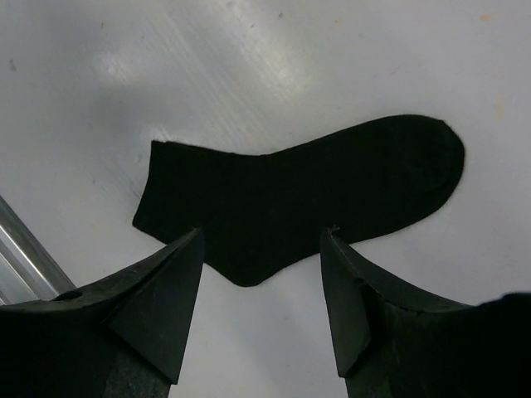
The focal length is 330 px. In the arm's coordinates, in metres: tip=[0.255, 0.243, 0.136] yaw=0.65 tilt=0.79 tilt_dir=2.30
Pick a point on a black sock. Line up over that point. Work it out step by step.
Black sock: at (363, 182)
Spot straight below the gripper: (277, 207)
Gap right in the picture: about 0.068 m
Gap up in the picture: about 0.021 m
Picture right, in the arm's axes = (cos(yaw), sin(yaw)) = (cos(0.65), sin(0.65)) = (0.796, 0.605)
Picture up, in the arm's axes = (-sin(yaw), cos(yaw)) = (-0.605, 0.796)
Move = gap right * picture right + gap up * picture up = 0.068 * (0.796, 0.605) + 0.021 * (-0.605, 0.796) = (0.041, 0.058) m
Target = tip + move = (0.255, 0.243) + (0.041, 0.058) = (0.296, 0.301) m
Length of the move = sqrt(0.041^2 + 0.058^2) = 0.071 m
Lined up to begin with (within 0.02 m)? 0.071 >= 0.02, so no
